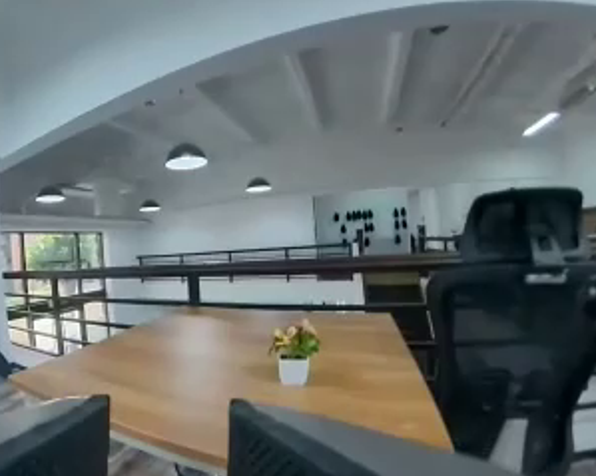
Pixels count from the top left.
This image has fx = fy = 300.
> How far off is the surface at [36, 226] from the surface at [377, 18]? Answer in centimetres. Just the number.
592.8
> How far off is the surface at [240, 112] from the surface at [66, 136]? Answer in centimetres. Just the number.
378.4
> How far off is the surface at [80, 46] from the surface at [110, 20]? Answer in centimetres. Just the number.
33.0
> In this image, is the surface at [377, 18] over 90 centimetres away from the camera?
yes
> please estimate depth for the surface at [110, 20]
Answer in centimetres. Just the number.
161.5
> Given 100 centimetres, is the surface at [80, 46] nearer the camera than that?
no
